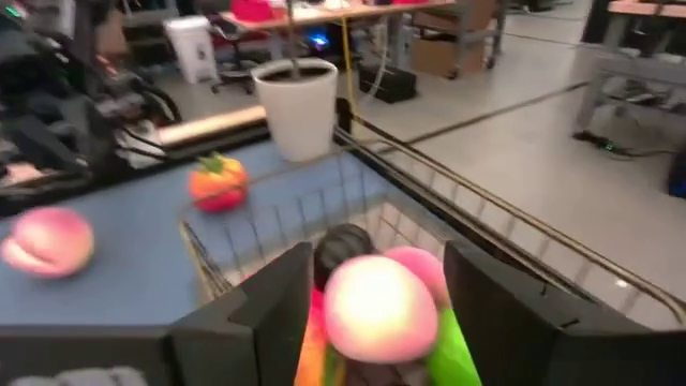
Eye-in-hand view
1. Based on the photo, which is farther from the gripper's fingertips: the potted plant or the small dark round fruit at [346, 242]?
The potted plant.
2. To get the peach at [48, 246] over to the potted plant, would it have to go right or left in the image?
Right.
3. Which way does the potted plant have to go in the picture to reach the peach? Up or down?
Down.
